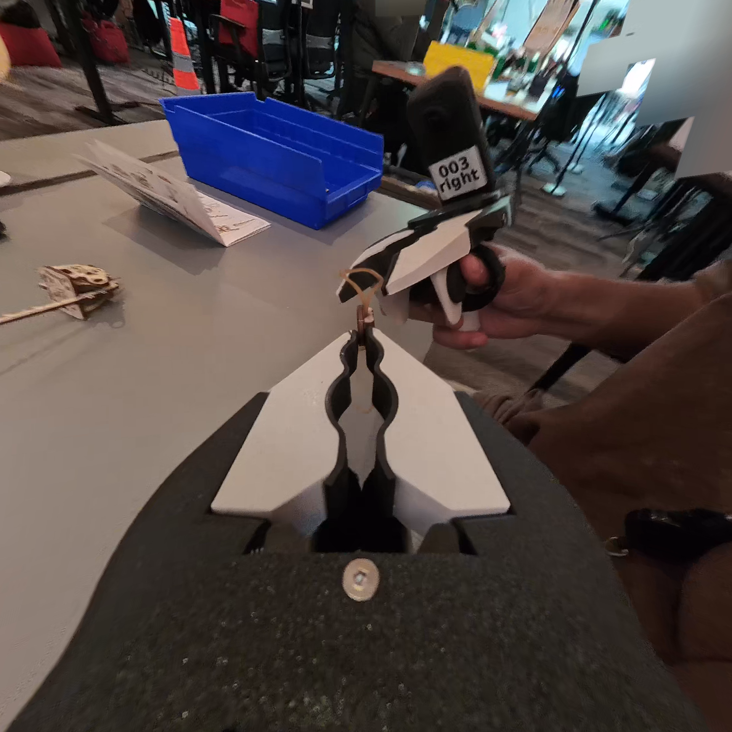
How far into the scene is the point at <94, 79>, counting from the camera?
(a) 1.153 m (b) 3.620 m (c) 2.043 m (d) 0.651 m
c

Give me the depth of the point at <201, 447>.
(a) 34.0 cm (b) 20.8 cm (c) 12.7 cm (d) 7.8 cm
d

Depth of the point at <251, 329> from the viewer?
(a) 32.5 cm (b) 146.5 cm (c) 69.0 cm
a

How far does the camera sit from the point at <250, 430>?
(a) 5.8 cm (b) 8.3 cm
b

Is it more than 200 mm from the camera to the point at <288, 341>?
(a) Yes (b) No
a

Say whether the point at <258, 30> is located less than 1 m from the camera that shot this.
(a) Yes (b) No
b

